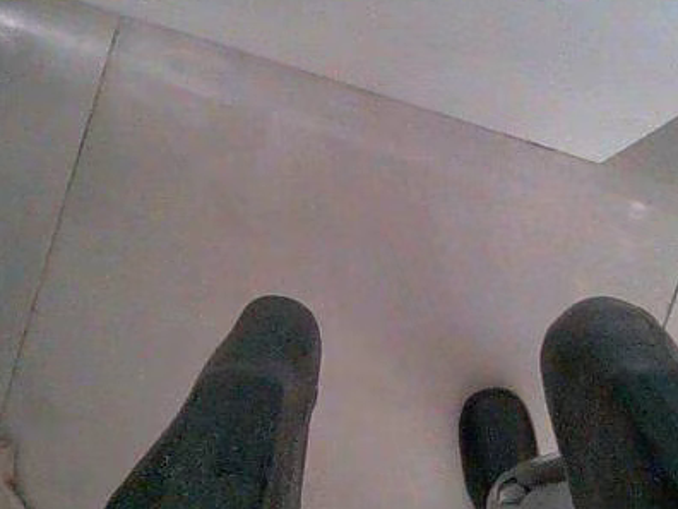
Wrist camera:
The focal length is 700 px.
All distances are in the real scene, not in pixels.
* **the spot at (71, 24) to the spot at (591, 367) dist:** 0.725 meters.
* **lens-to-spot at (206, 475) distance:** 0.063 meters.
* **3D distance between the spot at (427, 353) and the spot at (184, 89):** 0.340 meters.
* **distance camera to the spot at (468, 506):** 0.625 meters.
